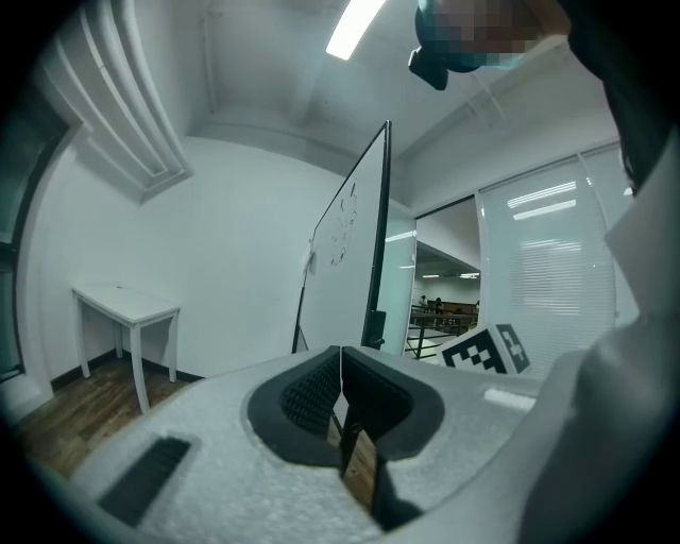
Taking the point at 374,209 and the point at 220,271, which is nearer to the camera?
the point at 374,209

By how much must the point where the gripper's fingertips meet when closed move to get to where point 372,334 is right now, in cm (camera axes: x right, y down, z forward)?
(5.1, 6.5, 16.9)

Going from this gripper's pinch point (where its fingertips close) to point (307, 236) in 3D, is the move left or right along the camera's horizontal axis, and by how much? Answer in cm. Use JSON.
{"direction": "left", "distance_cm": 33.5}

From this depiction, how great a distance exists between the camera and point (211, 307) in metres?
1.191

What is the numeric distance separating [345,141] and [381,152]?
219.3 centimetres

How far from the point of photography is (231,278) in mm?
1277

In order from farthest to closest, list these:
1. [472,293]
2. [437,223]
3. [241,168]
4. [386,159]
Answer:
[472,293] > [437,223] > [241,168] > [386,159]

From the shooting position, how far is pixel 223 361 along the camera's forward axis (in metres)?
1.180

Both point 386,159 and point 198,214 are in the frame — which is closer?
point 386,159

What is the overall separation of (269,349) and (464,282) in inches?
169.07

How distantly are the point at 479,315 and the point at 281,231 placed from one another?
1999 mm

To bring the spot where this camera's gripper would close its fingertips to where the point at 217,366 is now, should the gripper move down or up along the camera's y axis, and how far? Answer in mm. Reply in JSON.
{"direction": "down", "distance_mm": 852}

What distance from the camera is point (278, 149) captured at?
62.99 inches

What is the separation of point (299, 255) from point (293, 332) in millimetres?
740

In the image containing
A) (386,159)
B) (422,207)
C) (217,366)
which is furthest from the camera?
(422,207)

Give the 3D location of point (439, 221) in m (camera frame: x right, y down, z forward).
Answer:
(1.813, -0.885, 2.606)

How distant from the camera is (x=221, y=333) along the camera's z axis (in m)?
1.203

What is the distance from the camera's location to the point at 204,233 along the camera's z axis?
1.202 metres

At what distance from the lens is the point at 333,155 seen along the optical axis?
73.59 inches

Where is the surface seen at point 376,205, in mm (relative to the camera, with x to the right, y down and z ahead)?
(86, -151, 358)

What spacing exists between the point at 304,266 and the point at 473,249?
12.452 feet

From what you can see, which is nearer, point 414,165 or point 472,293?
point 414,165

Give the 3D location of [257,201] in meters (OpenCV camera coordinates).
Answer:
(-0.811, -0.673, 1.407)

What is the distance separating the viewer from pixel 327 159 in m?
1.830

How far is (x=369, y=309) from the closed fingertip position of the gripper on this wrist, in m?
0.193

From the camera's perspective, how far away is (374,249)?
0.330m

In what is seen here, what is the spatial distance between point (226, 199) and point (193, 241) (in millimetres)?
509
